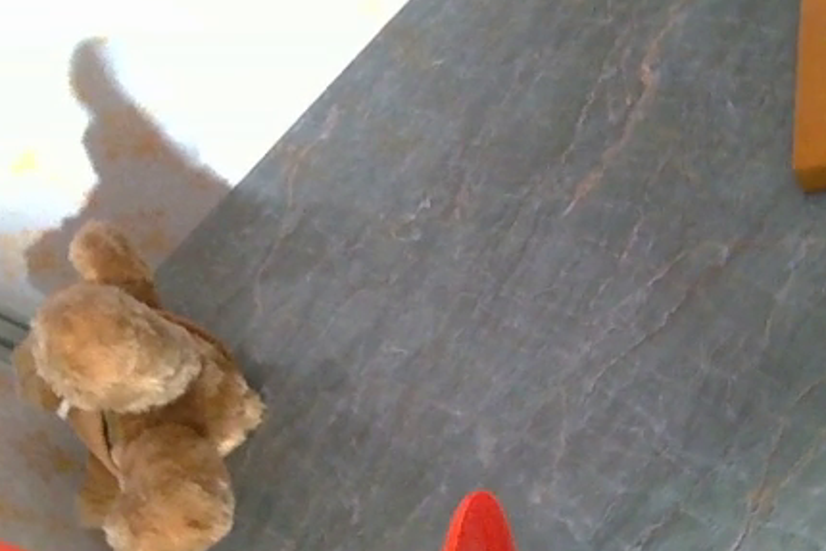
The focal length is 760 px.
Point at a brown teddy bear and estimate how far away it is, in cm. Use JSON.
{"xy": [148, 390], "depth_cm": 40.4}
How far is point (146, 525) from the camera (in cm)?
39.6
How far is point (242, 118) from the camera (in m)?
0.66
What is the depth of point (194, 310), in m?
0.64
